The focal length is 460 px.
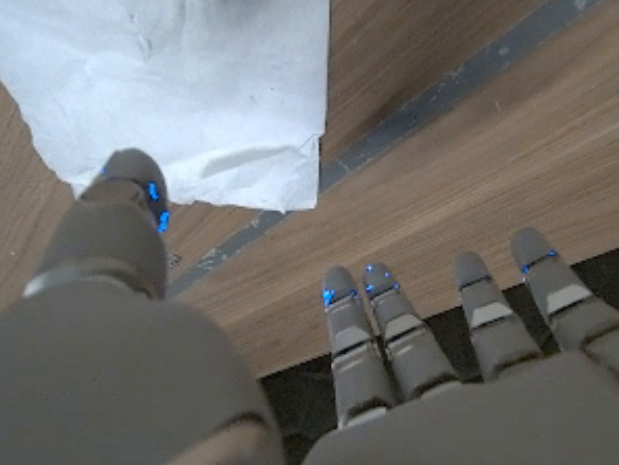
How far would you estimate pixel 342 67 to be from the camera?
24.1 centimetres

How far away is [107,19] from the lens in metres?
0.22

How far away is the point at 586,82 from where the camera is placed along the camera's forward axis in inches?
9.47

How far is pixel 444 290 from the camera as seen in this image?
47.0 cm

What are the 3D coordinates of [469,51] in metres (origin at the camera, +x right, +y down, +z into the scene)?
(0.080, -0.082, 0.228)

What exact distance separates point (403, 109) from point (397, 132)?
0.02 meters

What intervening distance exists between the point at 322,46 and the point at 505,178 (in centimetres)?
16.1

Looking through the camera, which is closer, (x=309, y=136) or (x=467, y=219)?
(x=309, y=136)

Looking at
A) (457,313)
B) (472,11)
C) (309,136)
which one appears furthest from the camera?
(457,313)

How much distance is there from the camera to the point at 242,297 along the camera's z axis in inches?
19.09

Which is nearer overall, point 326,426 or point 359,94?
point 359,94

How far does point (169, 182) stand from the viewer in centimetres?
29.1

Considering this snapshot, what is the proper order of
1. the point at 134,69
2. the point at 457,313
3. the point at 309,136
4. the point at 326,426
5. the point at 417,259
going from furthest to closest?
the point at 326,426 > the point at 457,313 > the point at 417,259 > the point at 309,136 > the point at 134,69

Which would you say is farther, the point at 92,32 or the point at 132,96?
the point at 132,96

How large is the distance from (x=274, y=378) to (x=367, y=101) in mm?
599

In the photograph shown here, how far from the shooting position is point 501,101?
0.835 ft

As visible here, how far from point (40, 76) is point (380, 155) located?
0.585 feet

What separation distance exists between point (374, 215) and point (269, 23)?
16.7 cm

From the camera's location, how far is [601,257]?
0.40 metres

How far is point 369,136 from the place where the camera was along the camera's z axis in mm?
282

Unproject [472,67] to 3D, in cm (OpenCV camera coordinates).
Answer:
(8.5, -7.7, 23.7)

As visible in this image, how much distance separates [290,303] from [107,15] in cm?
32.8

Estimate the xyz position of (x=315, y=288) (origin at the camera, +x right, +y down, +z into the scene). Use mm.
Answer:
(9, 53, 467)
